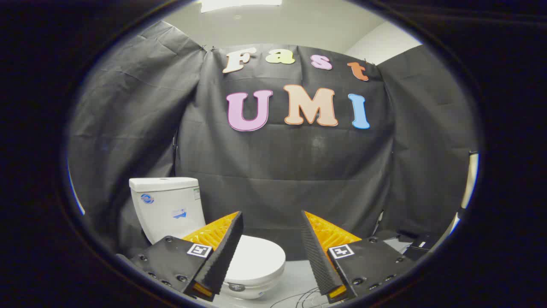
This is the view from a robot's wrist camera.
Of the two, the toilet at (x=171, y=209) and point (x=280, y=208), the farther is point (x=280, y=208).
The range from the camera to point (x=349, y=85) is 799 mm.
Measured from the camera, the closer of point (x=168, y=113) and point (x=224, y=105) is point (x=168, y=113).
The distance between the lens and point (x=301, y=72) is 801 mm.
The distance between the lens and point (x=390, y=176) is 791 mm.
